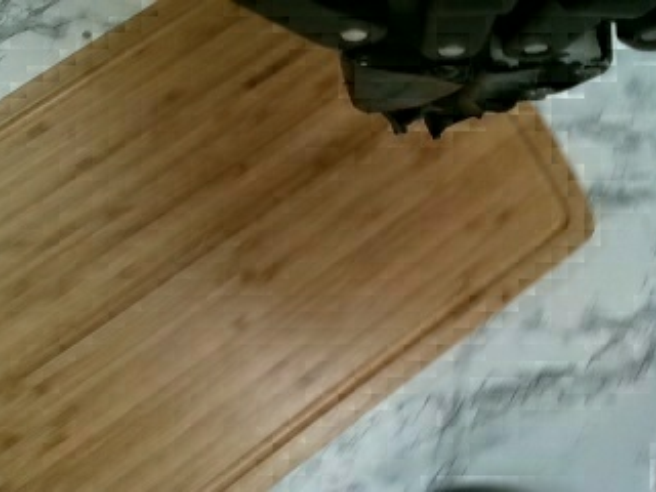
**Question:** Give the depth of the spot at pixel column 187, row 33 relative to the camera. Answer in m.
**Answer:** 0.418 m

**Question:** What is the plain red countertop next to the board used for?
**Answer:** The countertop is white with grey veins, not plain red.

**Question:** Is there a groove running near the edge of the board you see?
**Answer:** Yes, there is a groove.

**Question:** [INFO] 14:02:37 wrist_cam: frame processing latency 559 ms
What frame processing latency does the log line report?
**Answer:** The log line reports a frame processing latency of 559 ms.

**Question:** Give me the range from the camera to the cutting board located at column 201, row 277. Answer in m.
**Answer:** 0.389 m

**Question:** is the spot at pixel column 203, row 130 closer than 0.18 m to the camera
**Answer:** No

**Question:** Tell me how far into the scene the spot at pixel column 550, row 417 sits, measured from the camera. Answer in m.
**Answer:** 0.405 m

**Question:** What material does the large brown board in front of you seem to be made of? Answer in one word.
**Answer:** Wood

